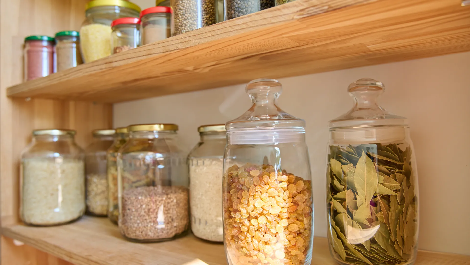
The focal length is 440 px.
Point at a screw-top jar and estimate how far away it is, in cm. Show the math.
Position in the image: (207, 183)
Opposite edges: (206, 239), (209, 125)
Size in the image = √((209 - 206)² + (239 - 125)²) = 114 px
Physical size ≈ 17.6 cm
Depth = focal length × physical size / size in the image = 440 × 17.6 / 114 = 67.9 cm
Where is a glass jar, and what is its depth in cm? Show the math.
Position in the image: (152, 184)
Opposite edges: (152, 125), (153, 241)
Size in the image = √((153 - 152)² + (241 - 125)²) = 116 px
Physical size ≈ 18.9 cm
Depth = focal length × physical size / size in the image = 440 × 18.9 / 116 = 71.7 cm
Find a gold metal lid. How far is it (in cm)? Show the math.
Position in the image: (152, 127)
Opposite edges: (127, 127), (177, 126)
Size in the image = √((177 - 127)² + (127 - 126)²) = 50 px
Physical size ≈ 8.2 cm
Depth = focal length × physical size / size in the image = 440 × 8.2 / 50 = 72.2 cm
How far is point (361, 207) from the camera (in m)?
0.526
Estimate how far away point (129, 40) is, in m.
0.720
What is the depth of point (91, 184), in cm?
89.4
